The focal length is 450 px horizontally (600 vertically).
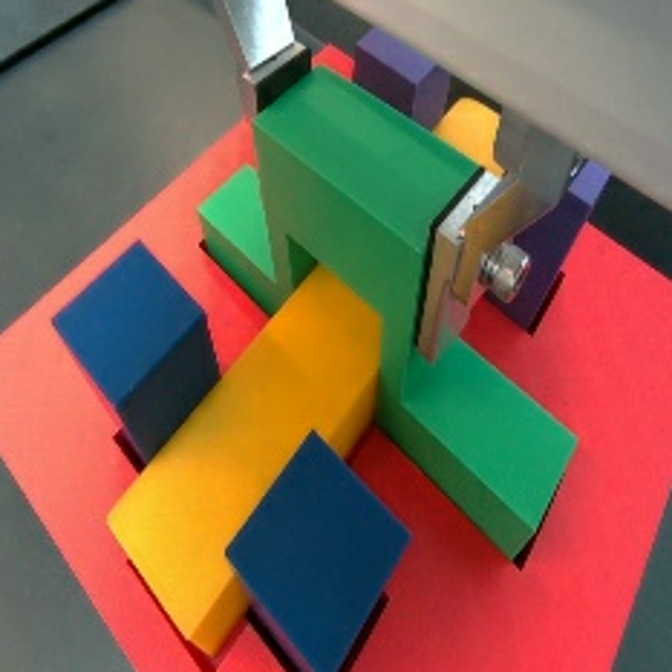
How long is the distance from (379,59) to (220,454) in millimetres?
125

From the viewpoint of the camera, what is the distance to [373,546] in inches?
3.85

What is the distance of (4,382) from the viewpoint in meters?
0.172

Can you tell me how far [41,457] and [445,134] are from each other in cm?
18.8

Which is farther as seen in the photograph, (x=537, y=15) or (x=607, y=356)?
(x=607, y=356)

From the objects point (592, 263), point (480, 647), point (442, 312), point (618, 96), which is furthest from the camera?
point (592, 263)

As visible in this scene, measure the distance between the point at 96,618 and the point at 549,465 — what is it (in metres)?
0.185

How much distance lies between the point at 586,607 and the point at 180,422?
139mm

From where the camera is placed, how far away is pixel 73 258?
0.264 metres

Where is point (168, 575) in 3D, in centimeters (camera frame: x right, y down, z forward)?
(-4.5, 4.9, 12.0)

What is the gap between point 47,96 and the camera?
1.055 feet

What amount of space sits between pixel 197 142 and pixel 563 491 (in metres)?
0.270

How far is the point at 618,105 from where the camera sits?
2.48 inches

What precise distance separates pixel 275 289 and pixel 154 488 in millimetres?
76

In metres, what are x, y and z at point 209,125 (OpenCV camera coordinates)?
(-0.089, -0.111, 0.316)

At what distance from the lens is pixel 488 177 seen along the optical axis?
0.368 ft

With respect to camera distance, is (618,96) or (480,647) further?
(480,647)

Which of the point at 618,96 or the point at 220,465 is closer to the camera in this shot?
the point at 618,96

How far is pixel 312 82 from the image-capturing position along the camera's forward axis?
5.55 inches

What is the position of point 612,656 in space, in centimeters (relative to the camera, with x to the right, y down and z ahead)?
(8.7, 7.6, 14.0)

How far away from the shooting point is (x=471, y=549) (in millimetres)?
152

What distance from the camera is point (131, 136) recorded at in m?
0.308

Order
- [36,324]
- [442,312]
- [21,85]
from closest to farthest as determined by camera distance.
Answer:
1. [442,312]
2. [36,324]
3. [21,85]
